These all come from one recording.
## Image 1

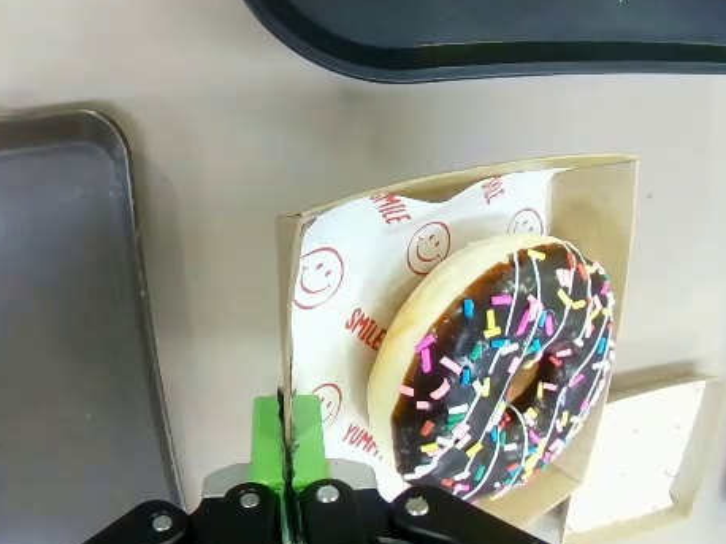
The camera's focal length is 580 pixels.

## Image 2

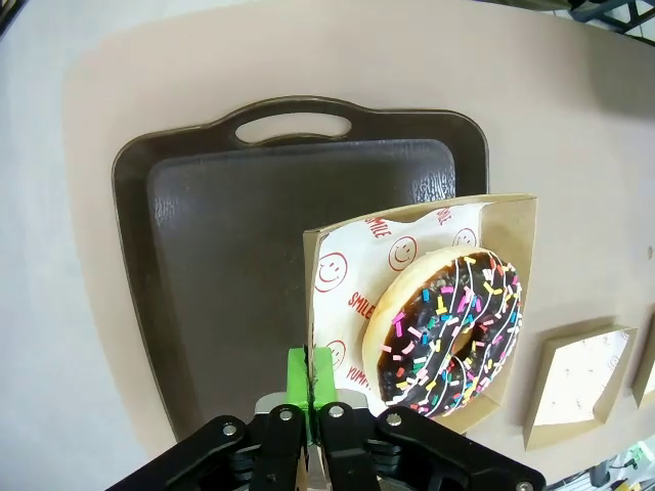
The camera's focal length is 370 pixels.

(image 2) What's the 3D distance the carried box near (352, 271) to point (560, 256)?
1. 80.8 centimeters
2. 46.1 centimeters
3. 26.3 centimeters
3.
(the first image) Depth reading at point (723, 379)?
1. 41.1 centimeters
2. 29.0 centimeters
1.
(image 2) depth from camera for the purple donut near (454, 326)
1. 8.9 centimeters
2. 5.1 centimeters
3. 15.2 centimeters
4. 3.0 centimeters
3.
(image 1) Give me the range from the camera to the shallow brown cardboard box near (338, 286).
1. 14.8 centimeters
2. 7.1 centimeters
1.
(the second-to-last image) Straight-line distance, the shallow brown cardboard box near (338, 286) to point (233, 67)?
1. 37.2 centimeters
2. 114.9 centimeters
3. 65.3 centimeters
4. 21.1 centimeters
4.
